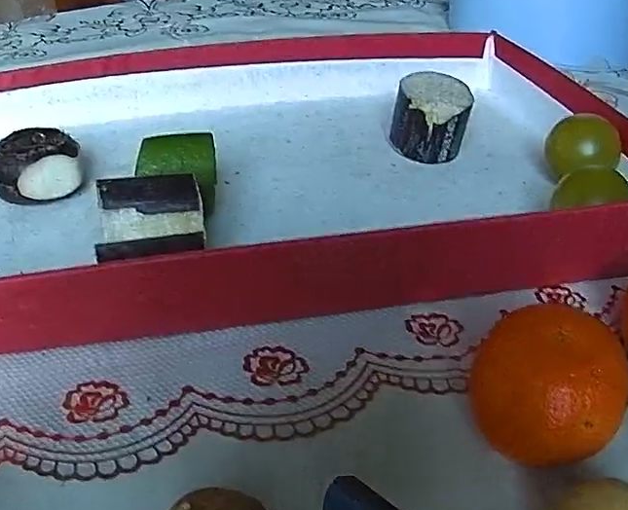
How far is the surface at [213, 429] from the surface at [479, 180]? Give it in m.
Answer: 0.18
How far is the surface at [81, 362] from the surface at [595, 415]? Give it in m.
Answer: 0.15
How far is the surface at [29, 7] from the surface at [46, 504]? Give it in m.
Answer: 1.21
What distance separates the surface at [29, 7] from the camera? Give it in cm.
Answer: 118
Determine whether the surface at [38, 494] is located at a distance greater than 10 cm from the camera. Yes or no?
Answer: yes
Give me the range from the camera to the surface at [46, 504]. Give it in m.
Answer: 0.16
